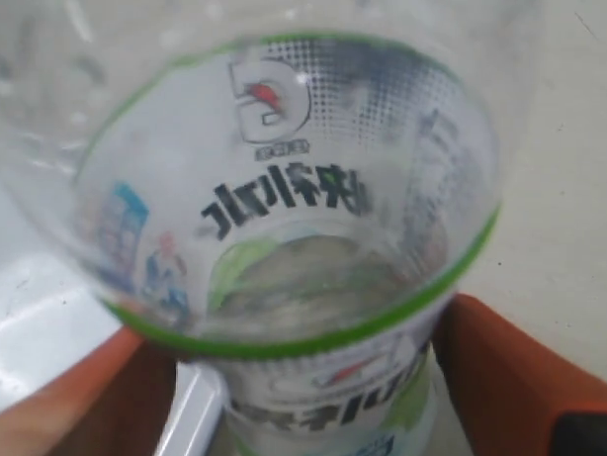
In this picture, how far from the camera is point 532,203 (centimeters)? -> Looks like 22.9 centimeters.
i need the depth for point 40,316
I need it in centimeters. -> Its depth is about 22.7 centimeters.
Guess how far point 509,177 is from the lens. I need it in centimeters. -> Approximately 24.1 centimeters.
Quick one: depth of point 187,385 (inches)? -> 7.7 inches from the camera.
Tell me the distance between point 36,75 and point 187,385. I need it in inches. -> Roughly 10.2 inches in a straight line.
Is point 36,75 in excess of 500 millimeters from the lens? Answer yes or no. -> No
